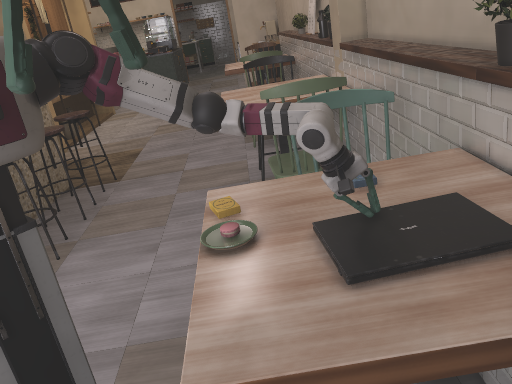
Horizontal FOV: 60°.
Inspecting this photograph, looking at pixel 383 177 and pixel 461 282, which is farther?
pixel 383 177

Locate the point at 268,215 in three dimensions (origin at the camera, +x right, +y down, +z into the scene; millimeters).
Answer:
(30, 57, 1073)

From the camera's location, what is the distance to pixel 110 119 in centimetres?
776.5

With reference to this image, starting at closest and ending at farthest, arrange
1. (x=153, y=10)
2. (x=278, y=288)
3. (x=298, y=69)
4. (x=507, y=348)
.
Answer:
(x=507, y=348) < (x=278, y=288) < (x=298, y=69) < (x=153, y=10)

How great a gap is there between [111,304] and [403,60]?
1753 mm

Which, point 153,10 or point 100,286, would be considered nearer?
point 100,286

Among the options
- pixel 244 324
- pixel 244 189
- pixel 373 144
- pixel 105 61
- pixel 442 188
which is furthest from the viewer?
pixel 373 144

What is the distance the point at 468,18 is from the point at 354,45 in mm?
851

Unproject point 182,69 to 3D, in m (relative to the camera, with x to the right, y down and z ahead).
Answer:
(-1.590, -2.650, 9.564)

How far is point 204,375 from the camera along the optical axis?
0.612 meters

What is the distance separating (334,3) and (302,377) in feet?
7.955

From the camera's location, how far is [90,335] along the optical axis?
2.013m

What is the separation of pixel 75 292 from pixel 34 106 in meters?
1.843

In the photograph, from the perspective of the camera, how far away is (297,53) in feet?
14.740

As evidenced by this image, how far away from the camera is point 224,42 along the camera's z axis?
15743mm

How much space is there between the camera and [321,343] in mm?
634

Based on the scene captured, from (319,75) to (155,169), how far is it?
1.973 metres

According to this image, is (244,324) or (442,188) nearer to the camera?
(244,324)

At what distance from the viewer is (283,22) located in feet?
21.605

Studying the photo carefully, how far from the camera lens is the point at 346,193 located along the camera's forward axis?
2.691 feet

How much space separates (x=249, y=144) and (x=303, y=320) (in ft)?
13.285

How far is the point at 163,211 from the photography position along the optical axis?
3.289m

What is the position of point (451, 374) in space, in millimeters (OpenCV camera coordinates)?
(268, 250, 605)
